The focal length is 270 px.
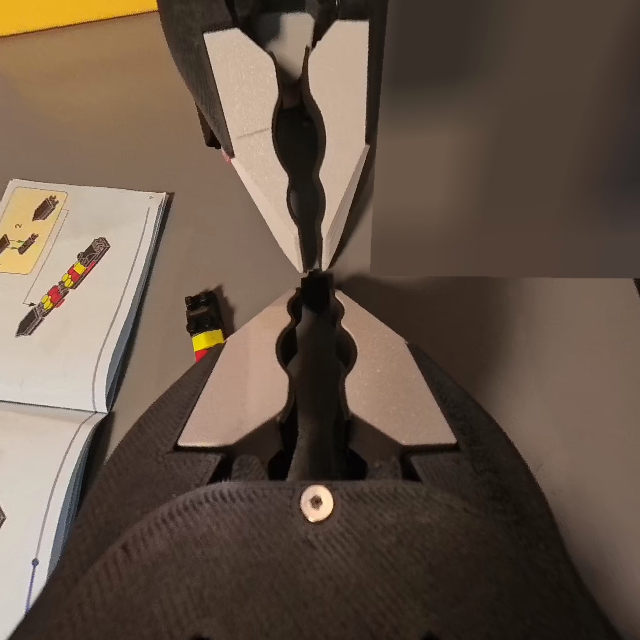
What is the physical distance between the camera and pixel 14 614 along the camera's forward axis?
4.61 inches

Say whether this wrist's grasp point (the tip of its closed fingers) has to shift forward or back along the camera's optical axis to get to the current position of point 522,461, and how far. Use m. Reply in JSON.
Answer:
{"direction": "back", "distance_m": 0.091}

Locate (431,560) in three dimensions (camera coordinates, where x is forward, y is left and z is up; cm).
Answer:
(4.3, -1.8, -3.9)

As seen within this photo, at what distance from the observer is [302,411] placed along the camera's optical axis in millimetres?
145

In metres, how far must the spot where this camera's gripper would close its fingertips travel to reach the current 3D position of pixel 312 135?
0.118

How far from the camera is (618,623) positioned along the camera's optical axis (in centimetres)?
12.3

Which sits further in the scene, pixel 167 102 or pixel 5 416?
pixel 167 102

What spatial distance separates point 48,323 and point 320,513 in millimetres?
183

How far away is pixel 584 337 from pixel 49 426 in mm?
292

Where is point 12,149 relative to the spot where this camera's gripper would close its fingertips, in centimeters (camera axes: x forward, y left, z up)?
(3.1, 21.0, 10.1)

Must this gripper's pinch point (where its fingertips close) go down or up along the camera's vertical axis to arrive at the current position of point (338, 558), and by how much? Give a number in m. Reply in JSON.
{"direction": "down", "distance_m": 0.054}

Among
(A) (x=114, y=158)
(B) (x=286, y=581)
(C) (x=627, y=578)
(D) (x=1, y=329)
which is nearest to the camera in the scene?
(B) (x=286, y=581)

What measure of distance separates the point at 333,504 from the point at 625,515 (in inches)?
7.13

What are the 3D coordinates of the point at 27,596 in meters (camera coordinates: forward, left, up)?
(0.118, 0.128, -0.121)

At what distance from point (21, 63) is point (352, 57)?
0.877 ft

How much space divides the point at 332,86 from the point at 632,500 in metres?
0.243

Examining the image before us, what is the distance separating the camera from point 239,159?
12.0 centimetres

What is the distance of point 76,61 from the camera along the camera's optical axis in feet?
0.660

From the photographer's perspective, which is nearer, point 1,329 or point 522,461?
point 522,461

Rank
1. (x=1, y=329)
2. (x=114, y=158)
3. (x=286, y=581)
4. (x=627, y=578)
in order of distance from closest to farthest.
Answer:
(x=286, y=581) < (x=627, y=578) < (x=1, y=329) < (x=114, y=158)

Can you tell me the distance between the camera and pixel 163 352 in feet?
0.499

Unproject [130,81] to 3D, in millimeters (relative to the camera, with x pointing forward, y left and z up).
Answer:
(197, 139, 175)

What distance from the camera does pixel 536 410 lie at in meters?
0.145

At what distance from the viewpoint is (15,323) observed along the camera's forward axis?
149mm

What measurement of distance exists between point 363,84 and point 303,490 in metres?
0.147

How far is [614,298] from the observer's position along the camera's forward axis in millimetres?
160
